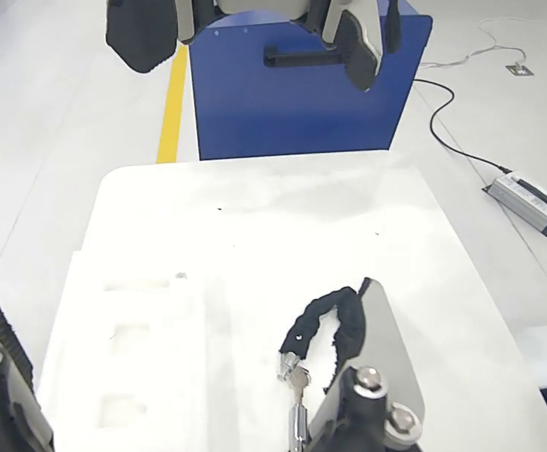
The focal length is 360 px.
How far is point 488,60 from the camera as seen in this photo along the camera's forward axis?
2.568 m

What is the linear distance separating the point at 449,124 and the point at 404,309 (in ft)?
5.818

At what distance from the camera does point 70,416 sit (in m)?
0.332

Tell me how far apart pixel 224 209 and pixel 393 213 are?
0.275 meters

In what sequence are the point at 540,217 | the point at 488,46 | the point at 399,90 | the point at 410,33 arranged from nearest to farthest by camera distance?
1. the point at 410,33
2. the point at 399,90
3. the point at 540,217
4. the point at 488,46

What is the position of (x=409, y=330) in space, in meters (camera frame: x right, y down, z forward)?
(0.171, 0.134, 0.497)

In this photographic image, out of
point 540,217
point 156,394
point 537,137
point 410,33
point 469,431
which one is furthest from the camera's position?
point 537,137

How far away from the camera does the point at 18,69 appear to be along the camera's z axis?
242.2 centimetres

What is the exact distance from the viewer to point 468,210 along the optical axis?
63.31 inches

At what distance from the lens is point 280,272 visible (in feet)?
1.793

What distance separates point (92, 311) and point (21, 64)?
3009 millimetres

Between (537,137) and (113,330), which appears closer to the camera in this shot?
(113,330)

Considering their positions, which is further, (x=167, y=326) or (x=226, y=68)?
(x=226, y=68)

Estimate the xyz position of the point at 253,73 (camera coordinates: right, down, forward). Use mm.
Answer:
(-37, -283, 696)

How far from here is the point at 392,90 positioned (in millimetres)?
751

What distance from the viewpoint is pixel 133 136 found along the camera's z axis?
183.9 cm

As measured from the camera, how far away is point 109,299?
44.7 cm

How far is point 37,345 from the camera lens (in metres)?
0.990

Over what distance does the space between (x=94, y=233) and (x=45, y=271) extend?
0.847 metres

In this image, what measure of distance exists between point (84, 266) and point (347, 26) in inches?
17.20

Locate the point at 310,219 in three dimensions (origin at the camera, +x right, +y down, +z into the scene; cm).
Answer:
(6.0, -1.0, 62.8)

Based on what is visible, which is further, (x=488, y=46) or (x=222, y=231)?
(x=488, y=46)

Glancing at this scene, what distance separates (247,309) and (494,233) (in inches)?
52.21
